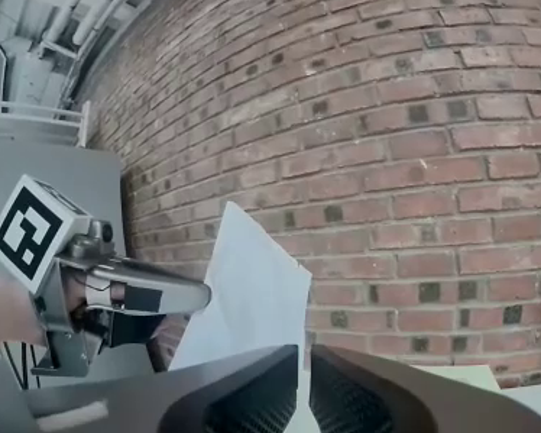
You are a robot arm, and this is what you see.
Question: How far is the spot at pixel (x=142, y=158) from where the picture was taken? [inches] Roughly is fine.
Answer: about 33 in

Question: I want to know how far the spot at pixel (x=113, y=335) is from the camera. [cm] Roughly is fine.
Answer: about 18 cm

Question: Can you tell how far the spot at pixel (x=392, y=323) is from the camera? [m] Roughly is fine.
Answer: about 0.37 m

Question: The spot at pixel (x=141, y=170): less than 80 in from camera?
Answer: yes

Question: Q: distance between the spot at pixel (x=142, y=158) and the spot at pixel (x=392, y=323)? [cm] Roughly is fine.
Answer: about 101 cm

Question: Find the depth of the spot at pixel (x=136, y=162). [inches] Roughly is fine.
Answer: about 34 in

